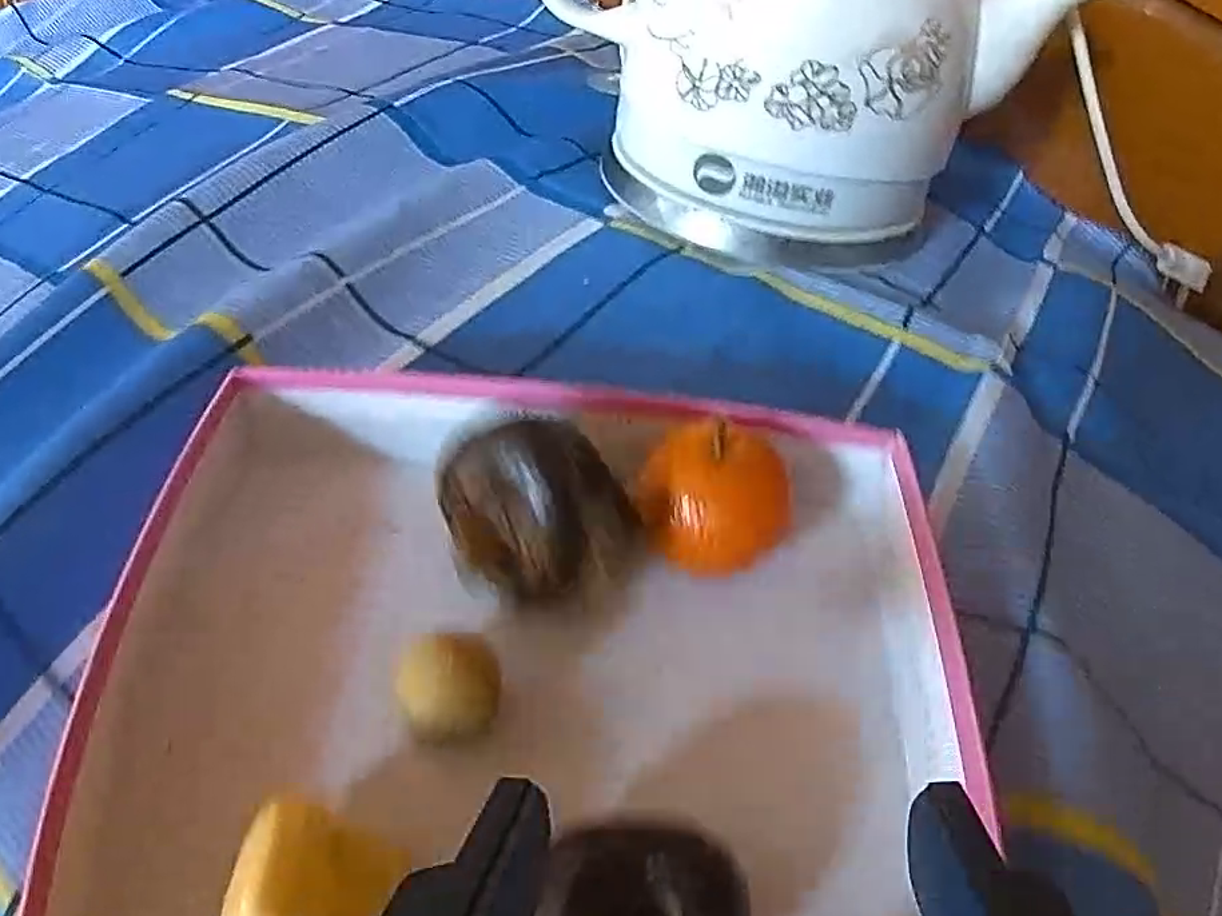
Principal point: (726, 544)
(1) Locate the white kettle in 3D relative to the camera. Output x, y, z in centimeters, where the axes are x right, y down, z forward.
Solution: (3.0, -19.4, 24.7)
